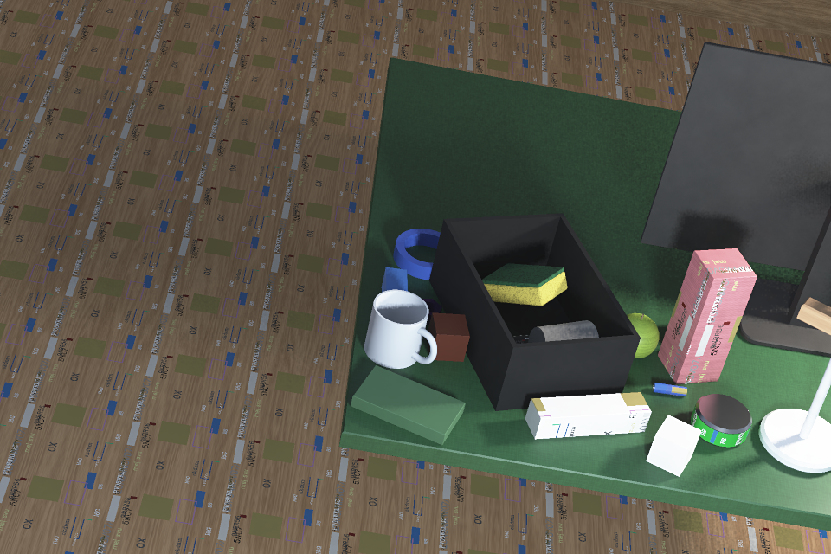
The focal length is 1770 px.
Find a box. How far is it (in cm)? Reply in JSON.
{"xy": [408, 404], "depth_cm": 248.3}
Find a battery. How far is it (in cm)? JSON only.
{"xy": [669, 389], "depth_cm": 263.0}
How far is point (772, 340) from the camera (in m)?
2.777
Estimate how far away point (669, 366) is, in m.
2.675
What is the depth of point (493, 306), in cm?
253.2
